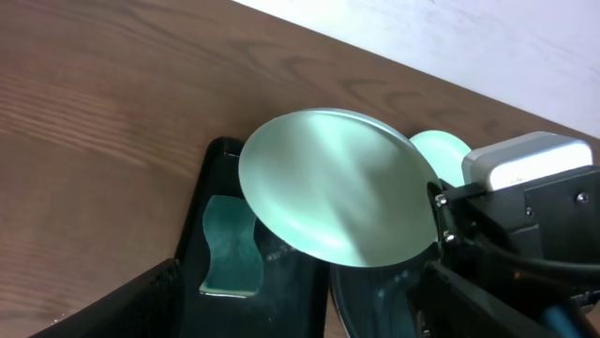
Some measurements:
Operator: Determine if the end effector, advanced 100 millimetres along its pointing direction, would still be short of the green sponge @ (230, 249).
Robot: yes
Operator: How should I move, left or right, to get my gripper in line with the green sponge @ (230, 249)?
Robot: left
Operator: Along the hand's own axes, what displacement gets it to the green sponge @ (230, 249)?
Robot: 90 millimetres to the left, 186 millimetres down, 228 millimetres forward
